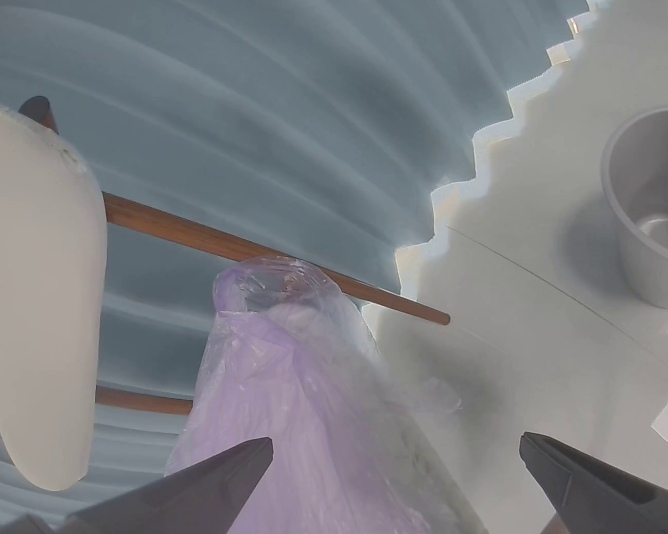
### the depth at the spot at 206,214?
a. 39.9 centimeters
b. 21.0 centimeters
a

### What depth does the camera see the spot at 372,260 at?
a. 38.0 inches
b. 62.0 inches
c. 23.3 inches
c

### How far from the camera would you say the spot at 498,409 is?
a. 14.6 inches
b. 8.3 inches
a

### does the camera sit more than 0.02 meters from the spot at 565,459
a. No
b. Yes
b

